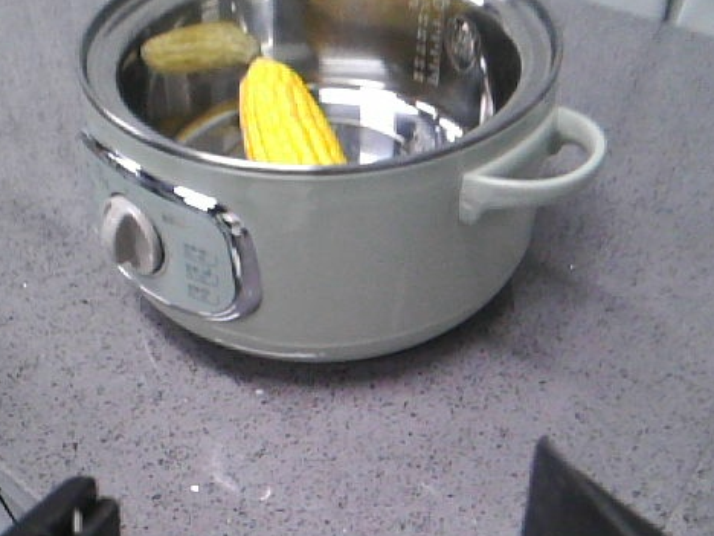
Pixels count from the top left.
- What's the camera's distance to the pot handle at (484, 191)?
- 31.3 cm.
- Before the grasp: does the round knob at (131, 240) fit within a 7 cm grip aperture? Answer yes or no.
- Yes.
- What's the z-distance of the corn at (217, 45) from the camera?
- 44.7 cm.
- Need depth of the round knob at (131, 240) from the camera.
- 34.9 cm.
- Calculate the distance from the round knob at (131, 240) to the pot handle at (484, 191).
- 16.0 cm.
